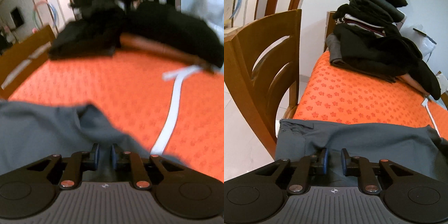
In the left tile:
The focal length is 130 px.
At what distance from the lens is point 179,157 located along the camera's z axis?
0.171 m

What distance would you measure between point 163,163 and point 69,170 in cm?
6.3

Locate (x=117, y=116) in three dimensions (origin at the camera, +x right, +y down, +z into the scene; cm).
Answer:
(1.0, 0.8, 23.3)

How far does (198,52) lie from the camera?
0.254 metres

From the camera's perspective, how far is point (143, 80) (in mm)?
284

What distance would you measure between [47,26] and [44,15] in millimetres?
2680

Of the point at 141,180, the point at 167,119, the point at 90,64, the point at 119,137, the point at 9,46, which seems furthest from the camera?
the point at 9,46

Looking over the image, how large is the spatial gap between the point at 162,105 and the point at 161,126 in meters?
0.047

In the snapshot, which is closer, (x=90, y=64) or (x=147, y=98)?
(x=147, y=98)

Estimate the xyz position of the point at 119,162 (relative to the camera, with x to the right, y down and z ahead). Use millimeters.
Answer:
(6, 37, 92)

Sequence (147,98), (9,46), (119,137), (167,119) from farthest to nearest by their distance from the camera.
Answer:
(9,46), (147,98), (167,119), (119,137)

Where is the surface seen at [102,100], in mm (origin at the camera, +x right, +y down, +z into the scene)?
(-19, -24, 262)

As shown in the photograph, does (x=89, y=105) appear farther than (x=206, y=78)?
No

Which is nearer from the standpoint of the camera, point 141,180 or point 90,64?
point 141,180

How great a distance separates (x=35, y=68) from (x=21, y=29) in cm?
391.9

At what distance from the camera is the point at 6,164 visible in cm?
14.2

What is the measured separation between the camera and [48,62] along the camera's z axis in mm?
426

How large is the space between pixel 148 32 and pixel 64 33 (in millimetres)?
291

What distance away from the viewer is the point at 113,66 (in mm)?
332

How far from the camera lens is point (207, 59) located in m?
0.252

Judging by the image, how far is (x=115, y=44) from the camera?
34.1cm

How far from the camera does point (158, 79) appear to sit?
0.924 ft

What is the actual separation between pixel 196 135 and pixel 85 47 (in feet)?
1.202
